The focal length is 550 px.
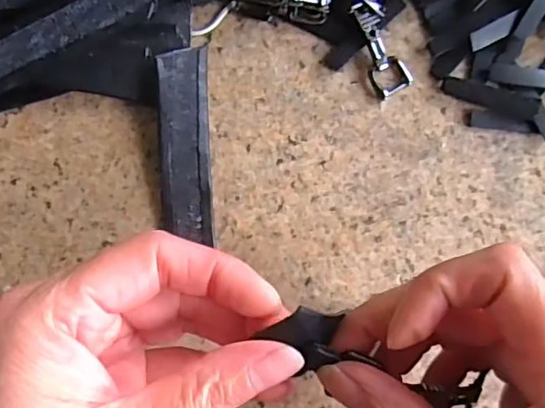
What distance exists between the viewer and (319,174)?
26.6 centimetres

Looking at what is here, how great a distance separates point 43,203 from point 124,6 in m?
0.10

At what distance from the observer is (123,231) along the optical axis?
0.846 ft

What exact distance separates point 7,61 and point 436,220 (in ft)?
0.69

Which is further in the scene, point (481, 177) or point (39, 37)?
point (481, 177)

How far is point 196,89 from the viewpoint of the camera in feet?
0.85

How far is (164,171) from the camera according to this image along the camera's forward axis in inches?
10.10

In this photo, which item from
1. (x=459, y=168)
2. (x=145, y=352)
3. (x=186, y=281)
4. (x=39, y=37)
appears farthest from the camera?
(x=459, y=168)

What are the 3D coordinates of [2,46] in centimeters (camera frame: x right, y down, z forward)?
(-11.7, -6.9, 24.5)

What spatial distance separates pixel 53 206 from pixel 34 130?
1.44 inches

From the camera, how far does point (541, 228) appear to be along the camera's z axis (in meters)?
0.27

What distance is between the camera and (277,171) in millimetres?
265

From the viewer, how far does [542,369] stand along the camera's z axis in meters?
0.14

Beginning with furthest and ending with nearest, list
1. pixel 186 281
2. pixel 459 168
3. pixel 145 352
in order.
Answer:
pixel 459 168 > pixel 145 352 > pixel 186 281

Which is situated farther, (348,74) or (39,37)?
(348,74)

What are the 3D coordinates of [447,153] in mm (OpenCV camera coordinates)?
(86, -24, 271)

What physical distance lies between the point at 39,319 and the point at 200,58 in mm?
154

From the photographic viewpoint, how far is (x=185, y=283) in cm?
16.3

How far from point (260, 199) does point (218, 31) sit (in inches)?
3.29

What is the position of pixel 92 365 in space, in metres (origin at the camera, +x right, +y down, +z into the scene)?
(-0.050, 0.045, 0.153)

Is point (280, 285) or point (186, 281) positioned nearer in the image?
point (186, 281)

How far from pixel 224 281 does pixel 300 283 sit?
10.4 centimetres

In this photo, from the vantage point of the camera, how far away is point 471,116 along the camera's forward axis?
0.27m
